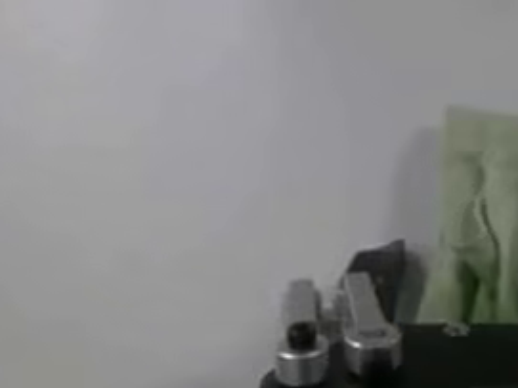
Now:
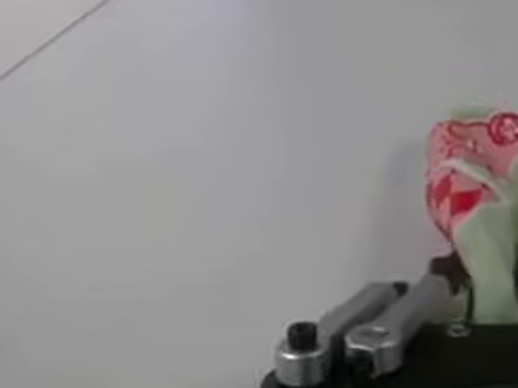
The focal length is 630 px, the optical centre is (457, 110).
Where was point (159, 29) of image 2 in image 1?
out of view
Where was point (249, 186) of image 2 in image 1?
[182, 83]
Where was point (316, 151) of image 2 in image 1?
[241, 59]
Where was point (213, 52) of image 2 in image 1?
out of view
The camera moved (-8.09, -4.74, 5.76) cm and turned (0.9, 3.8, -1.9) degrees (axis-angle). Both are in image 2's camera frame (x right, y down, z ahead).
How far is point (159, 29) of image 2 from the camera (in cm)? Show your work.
In image 1: out of view, so can't triangulate
Estimated depth: about 37.1 cm
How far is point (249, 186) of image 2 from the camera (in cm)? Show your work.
In image 1: (182, 83)
Lens distortion: small
Without the rotation = (182, 83) rotated by (-0.9, -3.8, 1.9) degrees = (132, 82)
Shift in x = 132 - 249 = -117 px
Pixels from centre = 132 - 457 = -325 px
Depth = (focal length * move right - pixels from centre * move ahead) / shift = (630 * (-8.09) - (-325) * 5.76) / (-117) = (-5096.7 - (-1872)) / (-117) = -3224.7 / (-117) = 27.6 cm
